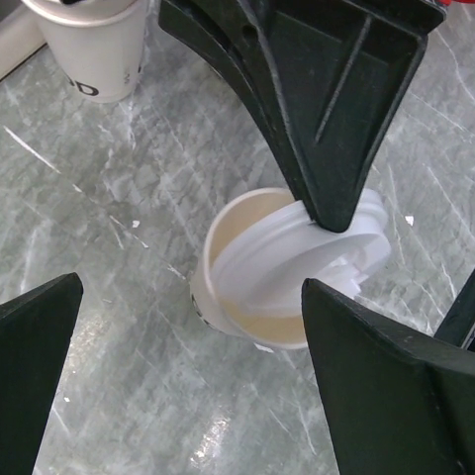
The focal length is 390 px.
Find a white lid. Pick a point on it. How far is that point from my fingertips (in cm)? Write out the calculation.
Where the fingertips would meet: pixel (189, 286), depth ≈ 14.9 cm
White lid: pixel (261, 269), depth ≈ 16.2 cm
Forward = object depth − fingertip depth = 16.2 − 14.9 = 1.3 cm
Right of the fingertips ≈ 3.0 cm
Down from the fingertips ≈ -0.5 cm
Total distance = √(forward² + right² + down²) = √(1.3² + 3.0² + (-0.5)²) = 3.3 cm
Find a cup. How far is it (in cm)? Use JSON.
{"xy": [94, 39], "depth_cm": 24.6}
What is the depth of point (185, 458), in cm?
28.6
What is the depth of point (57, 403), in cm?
28.3
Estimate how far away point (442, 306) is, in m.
0.336
